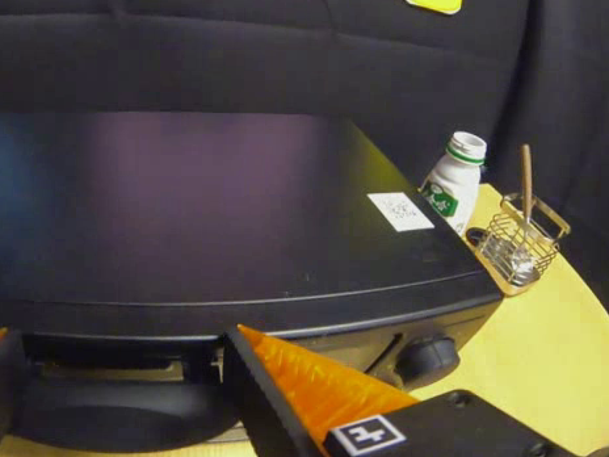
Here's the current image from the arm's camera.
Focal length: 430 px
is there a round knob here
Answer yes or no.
Yes
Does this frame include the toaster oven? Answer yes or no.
Yes
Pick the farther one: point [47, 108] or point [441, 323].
Point [47, 108]
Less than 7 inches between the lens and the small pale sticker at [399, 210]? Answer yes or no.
No
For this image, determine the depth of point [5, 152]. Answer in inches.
Approximately 8.3 inches
